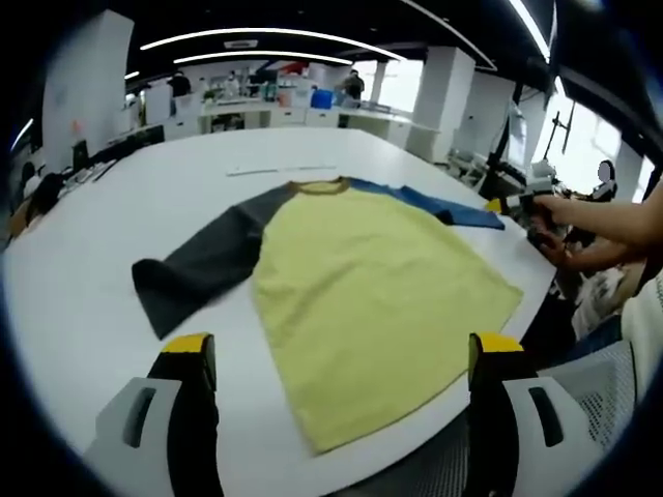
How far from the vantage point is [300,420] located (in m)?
0.131

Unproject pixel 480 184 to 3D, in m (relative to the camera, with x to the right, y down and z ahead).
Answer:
(1.388, -0.592, 1.808)

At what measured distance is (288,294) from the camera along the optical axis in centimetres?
22.7

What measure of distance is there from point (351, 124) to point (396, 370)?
3.921 meters

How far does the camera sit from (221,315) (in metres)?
0.194

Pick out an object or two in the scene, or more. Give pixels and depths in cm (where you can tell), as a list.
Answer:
- mesh chair [591, 405]
- white table [83, 311]
- blue sleeve [447, 207]
- dark grey sleeve [202, 265]: 22.9 cm

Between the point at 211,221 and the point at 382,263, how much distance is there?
0.272m

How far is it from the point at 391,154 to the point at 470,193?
34.0cm

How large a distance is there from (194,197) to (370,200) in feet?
1.174

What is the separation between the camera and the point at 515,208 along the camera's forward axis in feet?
1.245

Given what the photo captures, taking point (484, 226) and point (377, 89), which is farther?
point (377, 89)

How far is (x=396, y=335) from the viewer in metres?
0.208

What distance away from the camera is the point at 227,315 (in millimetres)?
196

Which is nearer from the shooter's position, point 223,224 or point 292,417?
point 292,417

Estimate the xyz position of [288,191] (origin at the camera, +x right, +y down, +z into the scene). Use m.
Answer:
(-0.101, -0.104, 0.411)

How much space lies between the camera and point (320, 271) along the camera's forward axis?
0.260 metres

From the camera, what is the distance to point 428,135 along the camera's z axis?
11.292 feet

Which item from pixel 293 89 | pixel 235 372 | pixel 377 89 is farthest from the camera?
pixel 377 89
